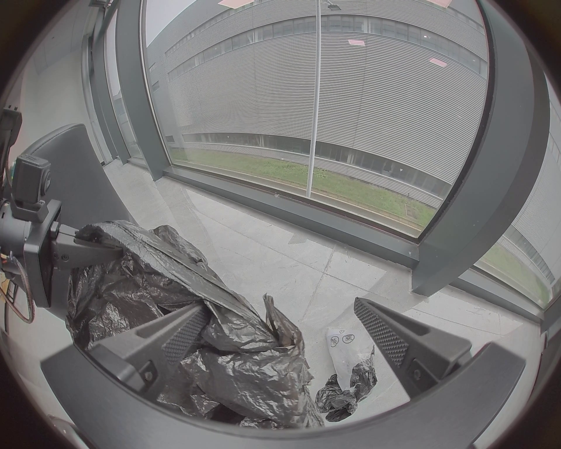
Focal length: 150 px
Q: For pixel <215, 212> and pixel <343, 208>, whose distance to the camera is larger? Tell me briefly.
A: Between pixel <215, 212> and pixel <343, 208>, the one lying at greater depth is pixel <215, 212>.
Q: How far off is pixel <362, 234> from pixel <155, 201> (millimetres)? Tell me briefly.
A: The distance from pixel <155, 201> to pixel <362, 234> is 929 mm.
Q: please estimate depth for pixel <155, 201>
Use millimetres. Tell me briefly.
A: Pixel <155, 201> sits 650 mm from the camera.
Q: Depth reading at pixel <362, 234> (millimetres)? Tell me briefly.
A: Pixel <362, 234> sits 405 mm from the camera.
